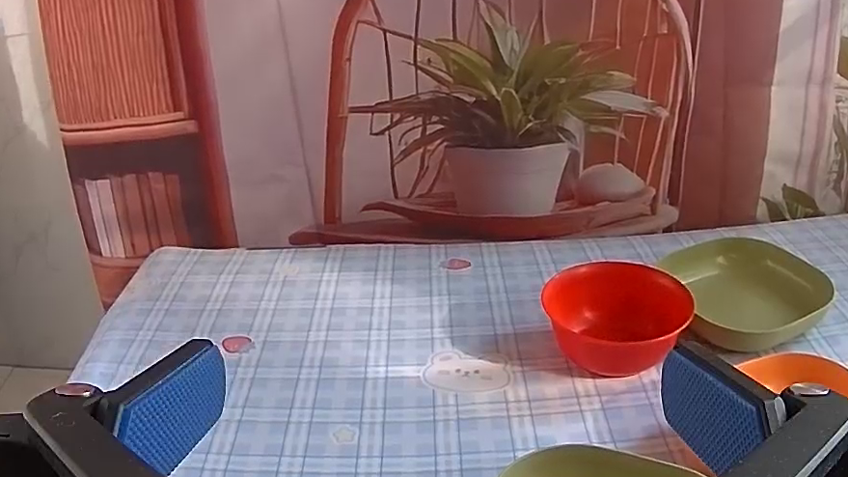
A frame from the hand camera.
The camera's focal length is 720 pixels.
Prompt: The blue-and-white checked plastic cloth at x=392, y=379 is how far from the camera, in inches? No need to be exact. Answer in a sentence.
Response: Seen from the camera, the blue-and-white checked plastic cloth at x=392, y=379 lies at a depth of 21 inches.

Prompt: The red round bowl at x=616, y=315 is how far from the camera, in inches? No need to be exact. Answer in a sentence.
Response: Seen from the camera, the red round bowl at x=616, y=315 lies at a depth of 22 inches.

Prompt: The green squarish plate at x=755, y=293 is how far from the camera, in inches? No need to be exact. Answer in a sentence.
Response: Seen from the camera, the green squarish plate at x=755, y=293 lies at a depth of 24 inches.

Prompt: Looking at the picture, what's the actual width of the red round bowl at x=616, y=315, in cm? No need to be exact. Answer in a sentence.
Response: Measured across, the red round bowl at x=616, y=315 comes to 11 centimeters.

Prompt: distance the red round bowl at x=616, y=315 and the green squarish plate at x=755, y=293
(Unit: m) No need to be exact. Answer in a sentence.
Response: The distance from the red round bowl at x=616, y=315 to the green squarish plate at x=755, y=293 is 0.15 meters.

